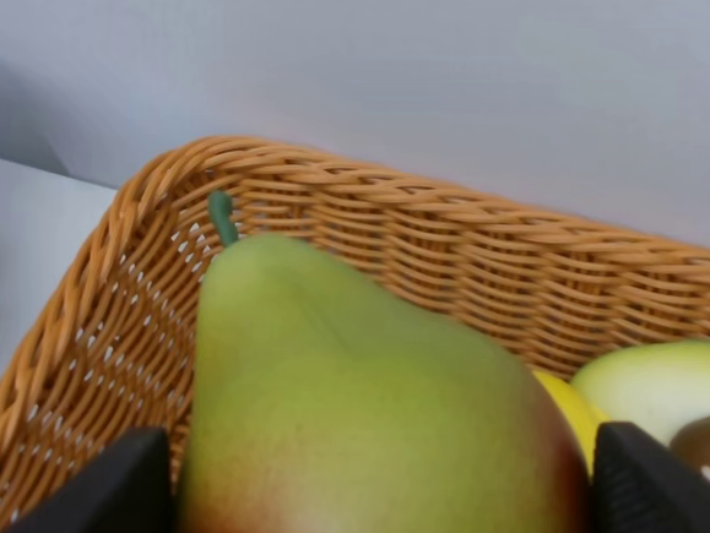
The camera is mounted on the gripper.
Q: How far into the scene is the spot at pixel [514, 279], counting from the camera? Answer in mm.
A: 236 mm.
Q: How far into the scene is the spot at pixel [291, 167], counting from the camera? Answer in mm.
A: 237 mm.
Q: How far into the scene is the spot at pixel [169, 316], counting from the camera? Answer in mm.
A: 248 mm.
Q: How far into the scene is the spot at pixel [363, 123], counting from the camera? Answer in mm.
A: 231 mm.
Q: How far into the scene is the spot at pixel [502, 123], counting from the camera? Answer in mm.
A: 215 mm.
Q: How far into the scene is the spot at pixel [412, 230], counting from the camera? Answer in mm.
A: 237 mm.
